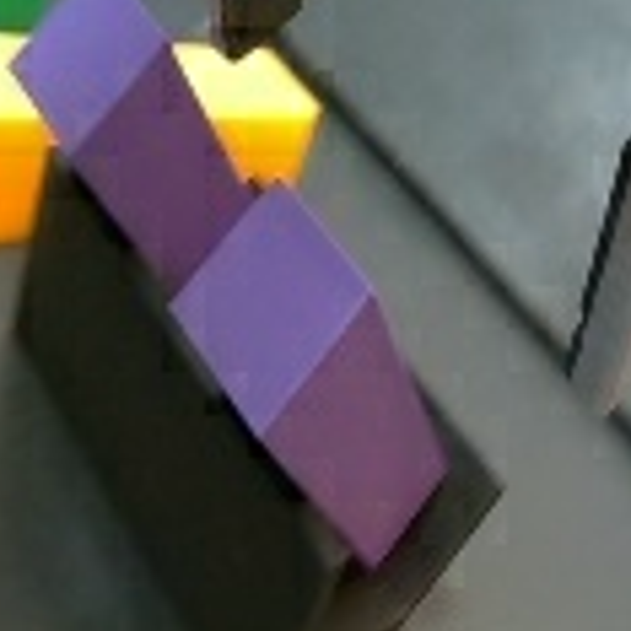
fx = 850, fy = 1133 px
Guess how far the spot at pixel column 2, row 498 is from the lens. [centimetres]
roughly 21.7 centimetres

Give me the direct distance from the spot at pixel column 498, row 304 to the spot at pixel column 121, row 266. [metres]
roughly 0.235 metres

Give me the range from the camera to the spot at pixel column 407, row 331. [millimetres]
roughly 352 millimetres

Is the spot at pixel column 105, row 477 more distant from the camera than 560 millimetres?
no

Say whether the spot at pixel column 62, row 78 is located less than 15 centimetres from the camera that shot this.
no

